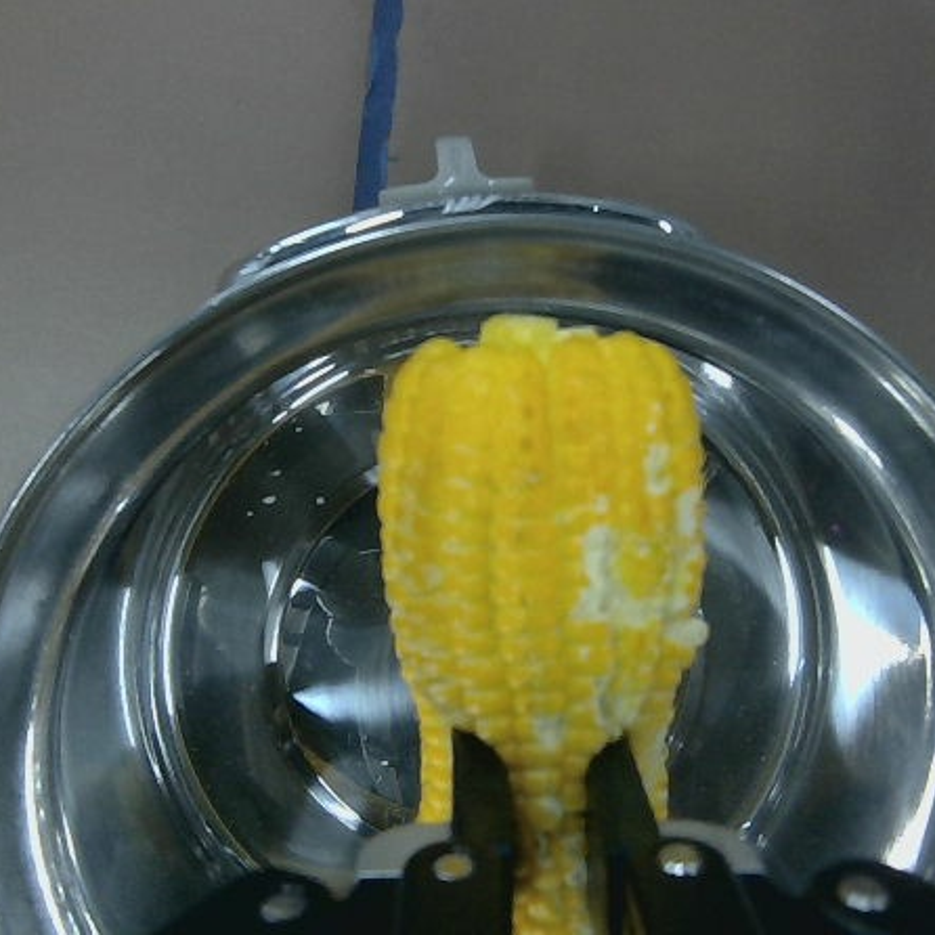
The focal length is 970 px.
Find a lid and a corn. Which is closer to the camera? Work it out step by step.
Lid: pixel (177, 709), depth ≈ 27.0 cm
Corn: pixel (541, 447), depth ≈ 14.6 cm
Comparison: 14.6 < 27.0
Answer: corn
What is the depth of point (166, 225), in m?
0.32
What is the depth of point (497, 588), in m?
0.15
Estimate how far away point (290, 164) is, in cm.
31.7
